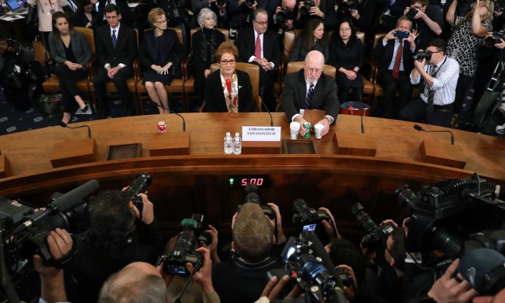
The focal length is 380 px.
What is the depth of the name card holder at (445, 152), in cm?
248.6
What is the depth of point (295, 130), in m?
2.719
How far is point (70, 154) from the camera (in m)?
2.426
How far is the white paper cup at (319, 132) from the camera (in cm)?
273.6
